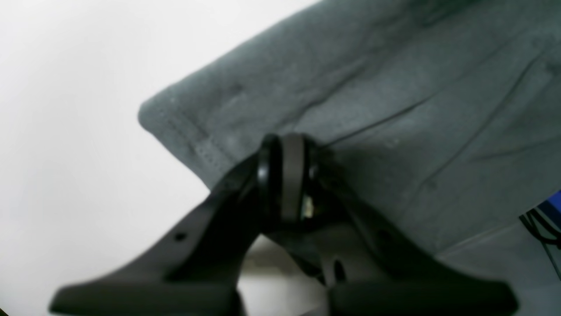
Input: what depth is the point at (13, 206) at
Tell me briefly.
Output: Relative to the camera, the point at (13, 206) sits at a depth of 11.1 cm.
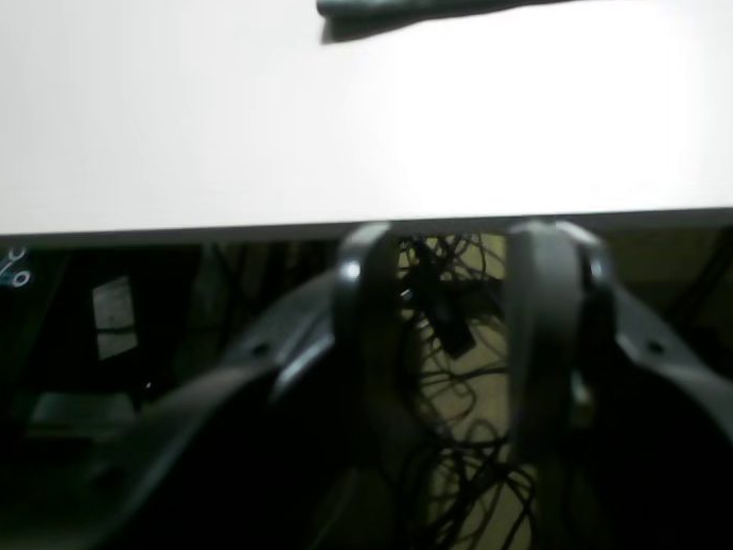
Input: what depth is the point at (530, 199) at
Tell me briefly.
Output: Relative to the camera, the point at (530, 199) sits at a depth of 14.2 cm.
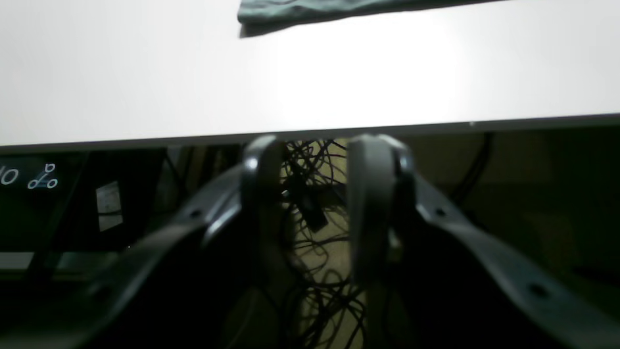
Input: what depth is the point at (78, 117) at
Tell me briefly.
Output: Relative to the camera, the point at (78, 117) sits at a depth of 20.1 cm.
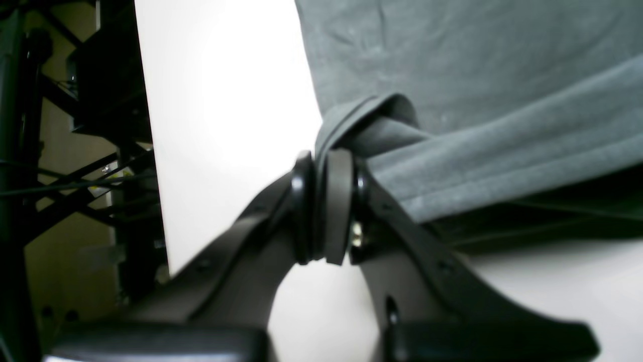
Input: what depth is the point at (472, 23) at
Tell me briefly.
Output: Relative to the camera, the point at (472, 23) sits at a depth of 17.6 cm.
